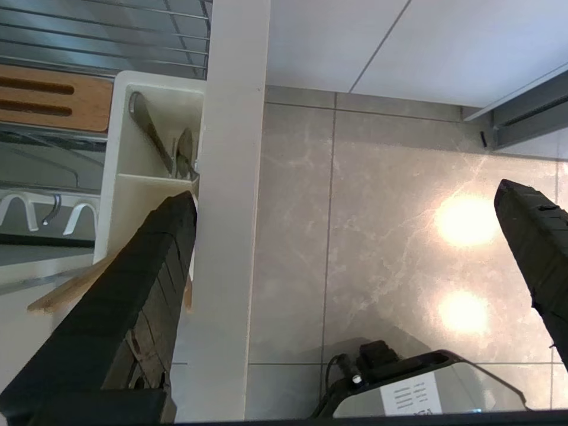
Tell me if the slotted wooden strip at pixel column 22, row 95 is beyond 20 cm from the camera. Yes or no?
Yes.

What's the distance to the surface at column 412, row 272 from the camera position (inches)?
Around 34.7 in.

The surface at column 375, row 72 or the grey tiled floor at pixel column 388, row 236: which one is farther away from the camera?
The grey tiled floor at pixel column 388, row 236.

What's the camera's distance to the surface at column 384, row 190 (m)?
Around 0.875 m.

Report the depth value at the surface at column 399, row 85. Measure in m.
Around 0.708 m.

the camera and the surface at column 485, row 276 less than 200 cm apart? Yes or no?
Yes.

